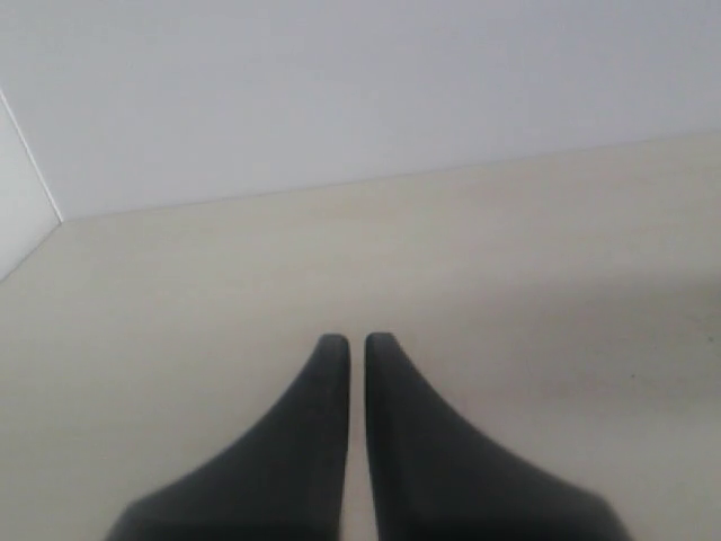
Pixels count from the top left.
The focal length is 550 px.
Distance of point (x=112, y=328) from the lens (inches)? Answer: 19.9 in
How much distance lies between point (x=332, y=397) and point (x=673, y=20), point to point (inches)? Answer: 26.2 in
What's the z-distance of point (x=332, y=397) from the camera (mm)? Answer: 87 mm
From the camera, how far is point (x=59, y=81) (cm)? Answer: 64.4 cm
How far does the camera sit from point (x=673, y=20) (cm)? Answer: 59.6 cm
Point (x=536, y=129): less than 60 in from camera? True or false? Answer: True
